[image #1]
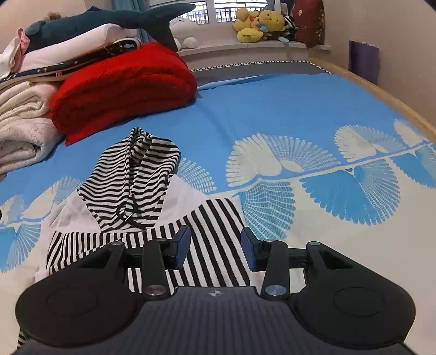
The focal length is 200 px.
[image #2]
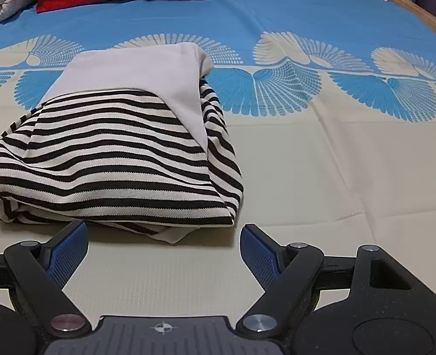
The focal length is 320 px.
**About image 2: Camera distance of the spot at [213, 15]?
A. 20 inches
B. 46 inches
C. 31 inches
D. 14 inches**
C

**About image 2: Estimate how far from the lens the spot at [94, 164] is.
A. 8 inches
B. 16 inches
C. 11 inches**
C

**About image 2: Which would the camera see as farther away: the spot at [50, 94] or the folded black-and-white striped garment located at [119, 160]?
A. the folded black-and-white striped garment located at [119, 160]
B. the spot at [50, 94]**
B

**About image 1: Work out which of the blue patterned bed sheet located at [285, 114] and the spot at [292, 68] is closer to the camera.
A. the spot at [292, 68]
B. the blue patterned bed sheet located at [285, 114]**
B

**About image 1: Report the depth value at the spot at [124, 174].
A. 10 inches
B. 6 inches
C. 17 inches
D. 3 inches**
C

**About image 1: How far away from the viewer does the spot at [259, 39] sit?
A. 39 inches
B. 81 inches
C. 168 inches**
A

